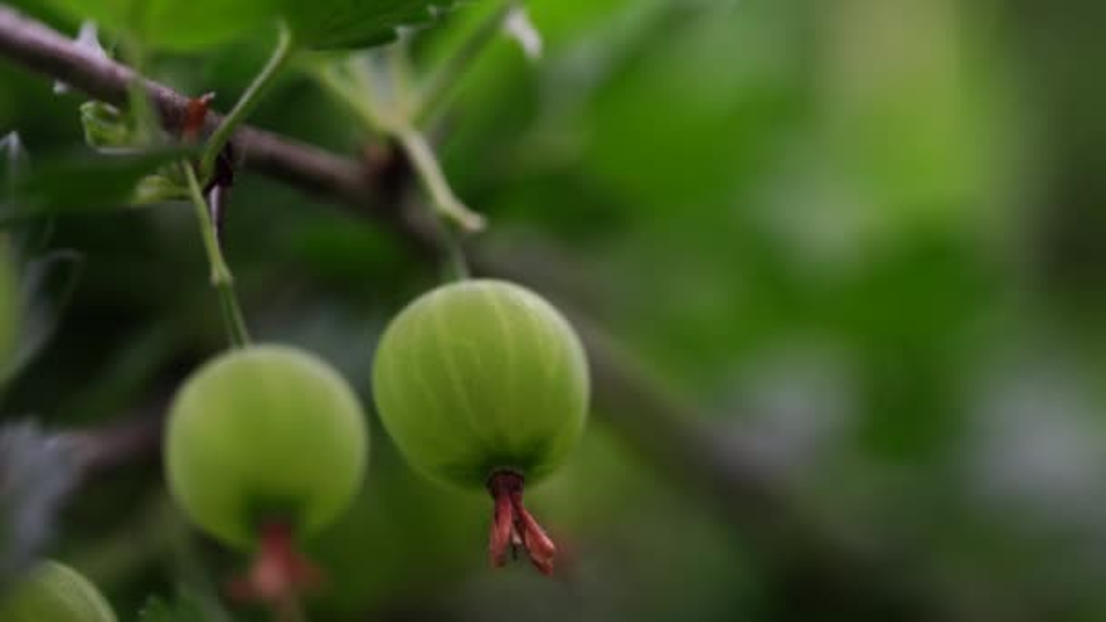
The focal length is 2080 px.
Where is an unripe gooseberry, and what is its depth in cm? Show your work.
Location: (486, 397)
Opposite edges: (450, 284), (544, 571)
Size in pixels = √((544 - 450)² + (571 - 284)²) = 302 px
Physical size ≈ 1.9 cm
Depth = focal length · physical size / size in pixels = 2080 · 1.9 / 302 = 13.1 cm
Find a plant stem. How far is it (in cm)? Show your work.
Location: (217, 264)
Opposite edges: (186, 162), (242, 346)
Size in pixels = √((242 - 186)² + (346 - 162)²) = 192 px
Physical size ≈ 1.3 cm
Depth = focal length · physical size / size in pixels = 2080 · 1.3 / 192 = 14.1 cm
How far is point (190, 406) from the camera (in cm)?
13.4
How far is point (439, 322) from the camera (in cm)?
13.4
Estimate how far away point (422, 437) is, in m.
0.133
